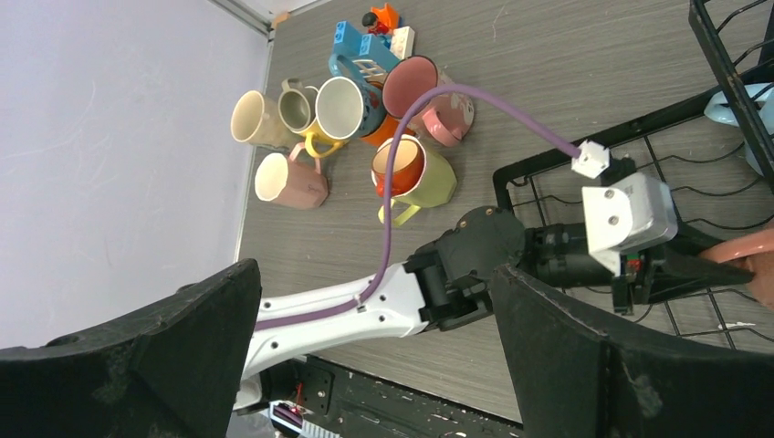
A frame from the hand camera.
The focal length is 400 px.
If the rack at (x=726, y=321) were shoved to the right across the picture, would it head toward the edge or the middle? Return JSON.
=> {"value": "the edge"}
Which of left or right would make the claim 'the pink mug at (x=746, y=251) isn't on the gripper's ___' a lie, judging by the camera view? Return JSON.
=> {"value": "right"}
